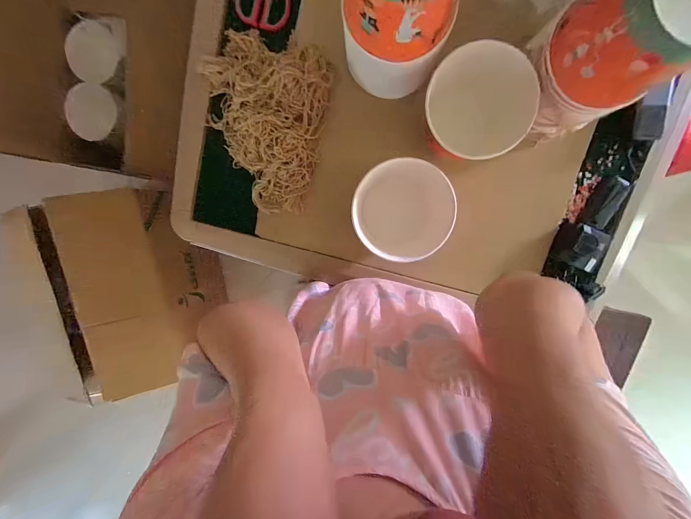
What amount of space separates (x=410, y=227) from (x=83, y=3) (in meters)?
1.138

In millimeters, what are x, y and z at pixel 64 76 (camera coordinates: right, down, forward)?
(-834, -543, 879)

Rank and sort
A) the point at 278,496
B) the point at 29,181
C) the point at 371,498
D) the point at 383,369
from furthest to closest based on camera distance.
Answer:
the point at 29,181 > the point at 383,369 > the point at 371,498 > the point at 278,496

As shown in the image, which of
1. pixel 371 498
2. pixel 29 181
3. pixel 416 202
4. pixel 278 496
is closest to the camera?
pixel 278 496

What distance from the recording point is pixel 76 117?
2.886ft

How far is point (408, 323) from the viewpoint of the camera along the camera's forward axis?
372 millimetres

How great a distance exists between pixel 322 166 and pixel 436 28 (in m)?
0.300

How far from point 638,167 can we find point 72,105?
1.433 meters

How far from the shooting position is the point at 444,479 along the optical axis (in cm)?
21.6

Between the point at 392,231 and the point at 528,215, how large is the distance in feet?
0.989

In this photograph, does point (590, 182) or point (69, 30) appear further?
point (69, 30)

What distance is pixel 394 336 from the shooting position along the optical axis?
1.142ft

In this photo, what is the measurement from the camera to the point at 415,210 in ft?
1.825

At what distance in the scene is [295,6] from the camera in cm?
55.5

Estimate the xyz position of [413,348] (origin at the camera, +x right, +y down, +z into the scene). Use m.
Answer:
(0.075, 0.098, 0.327)

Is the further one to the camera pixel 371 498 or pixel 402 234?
pixel 402 234

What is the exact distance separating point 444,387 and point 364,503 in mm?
125

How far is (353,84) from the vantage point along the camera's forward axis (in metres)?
0.565

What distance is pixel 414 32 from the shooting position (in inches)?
14.83

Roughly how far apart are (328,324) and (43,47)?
1.134m

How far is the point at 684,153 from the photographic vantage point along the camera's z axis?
32.03 inches

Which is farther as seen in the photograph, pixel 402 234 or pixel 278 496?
pixel 402 234

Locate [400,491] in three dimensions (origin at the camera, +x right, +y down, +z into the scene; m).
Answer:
(0.039, 0.164, 0.209)
